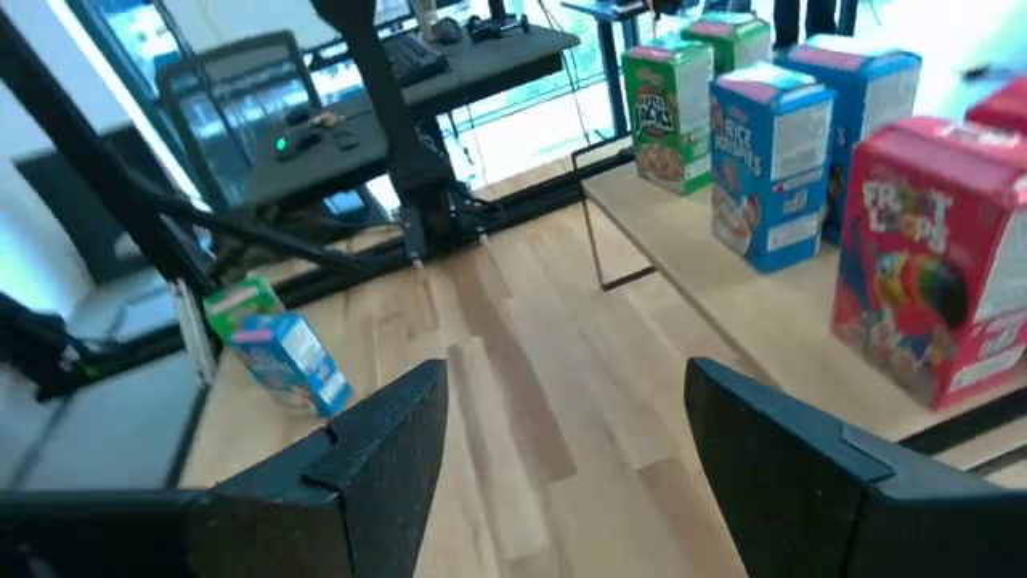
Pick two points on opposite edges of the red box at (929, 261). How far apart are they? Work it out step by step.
Actual size ~ 13.4 cm
Opposite edges: (929, 118), (929, 398)
Size in pixels = 398 - 118 = 280 px
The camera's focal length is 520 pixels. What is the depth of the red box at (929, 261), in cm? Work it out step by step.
Distance = focal length * actual size / size in pixels = 520 * 13.4 / 280 = 24.9 cm
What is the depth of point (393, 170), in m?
0.712
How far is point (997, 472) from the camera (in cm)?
24.3
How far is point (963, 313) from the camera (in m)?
0.219
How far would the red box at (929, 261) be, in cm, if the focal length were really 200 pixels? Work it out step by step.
Distance = focal length * actual size / size in pixels = 200 * 13.4 / 280 = 9.6 cm
